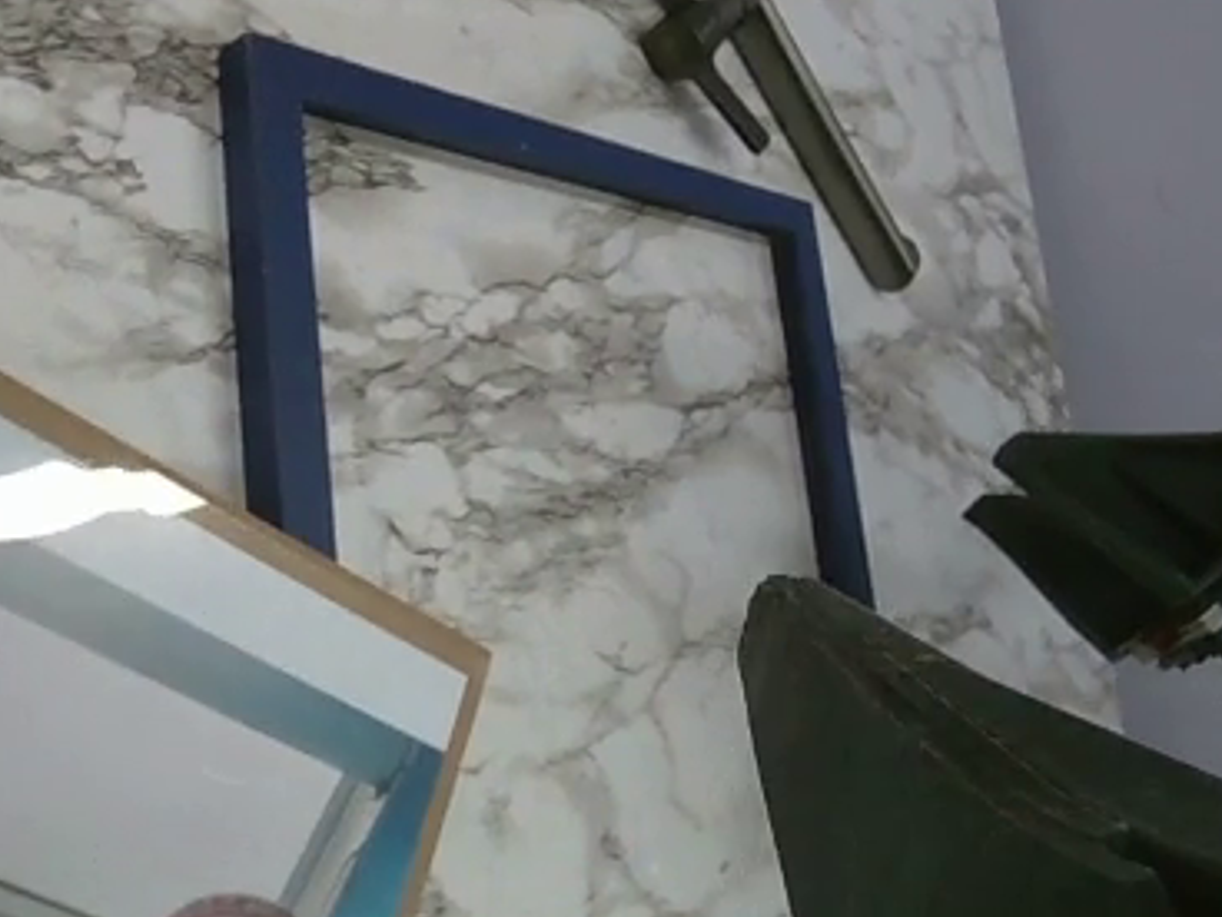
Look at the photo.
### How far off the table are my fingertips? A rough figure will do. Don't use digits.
Nine inches.

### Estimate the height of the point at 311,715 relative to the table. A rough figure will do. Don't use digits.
One inch.

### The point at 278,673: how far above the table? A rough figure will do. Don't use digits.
One inch.

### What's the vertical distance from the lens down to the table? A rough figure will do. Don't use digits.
Fourteen inches.

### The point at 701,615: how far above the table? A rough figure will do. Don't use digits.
Zero inches.

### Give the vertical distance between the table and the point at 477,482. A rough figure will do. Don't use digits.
Zero inches.

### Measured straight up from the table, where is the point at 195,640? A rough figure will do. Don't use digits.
One inch.

